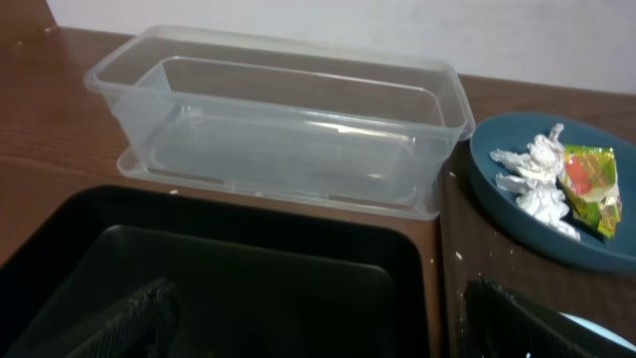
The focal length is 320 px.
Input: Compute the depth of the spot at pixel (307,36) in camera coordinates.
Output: It's about 553 mm away.
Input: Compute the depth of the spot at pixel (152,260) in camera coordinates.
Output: It's about 256 mm away.
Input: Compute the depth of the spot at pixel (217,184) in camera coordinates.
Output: It's about 324 mm away.
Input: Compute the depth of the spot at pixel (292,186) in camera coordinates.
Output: It's about 316 mm away.
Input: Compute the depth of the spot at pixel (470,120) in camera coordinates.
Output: It's about 253 mm away.
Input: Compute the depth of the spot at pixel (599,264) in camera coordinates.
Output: It's about 250 mm away.
